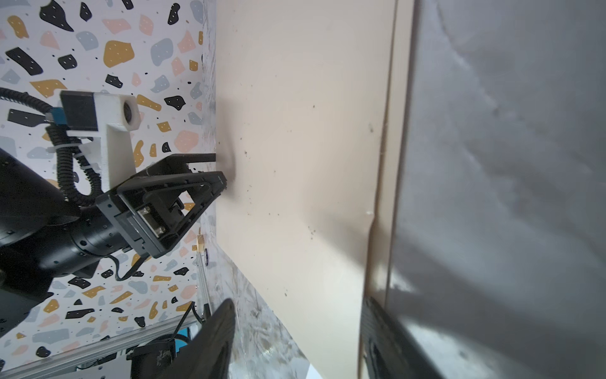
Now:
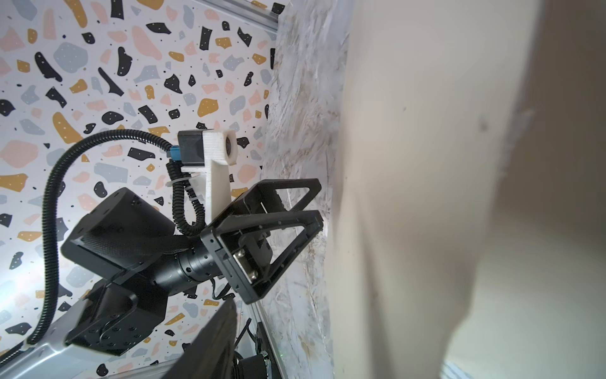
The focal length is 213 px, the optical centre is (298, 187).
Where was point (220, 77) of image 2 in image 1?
[129, 8]
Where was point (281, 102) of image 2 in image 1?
[210, 53]
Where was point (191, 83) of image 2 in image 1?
[85, 16]
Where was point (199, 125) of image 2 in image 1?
[110, 79]
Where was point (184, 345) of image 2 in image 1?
[137, 318]
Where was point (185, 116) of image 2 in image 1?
[86, 66]
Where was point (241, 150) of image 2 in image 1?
[176, 113]
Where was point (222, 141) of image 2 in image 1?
moved
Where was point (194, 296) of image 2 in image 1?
[140, 274]
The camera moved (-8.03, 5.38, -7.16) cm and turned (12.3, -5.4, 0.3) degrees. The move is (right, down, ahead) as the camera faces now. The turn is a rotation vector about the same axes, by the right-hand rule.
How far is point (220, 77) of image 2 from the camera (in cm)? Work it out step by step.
Same point in image 1: (129, 8)
Lens distortion: small, but non-square pixels can throw off triangulation
Depth: about 59.5 cm
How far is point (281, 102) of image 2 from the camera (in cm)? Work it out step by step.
Same point in image 1: (210, 53)
Lens distortion: small, but non-square pixels can throw off triangulation
Depth: about 51.3 cm
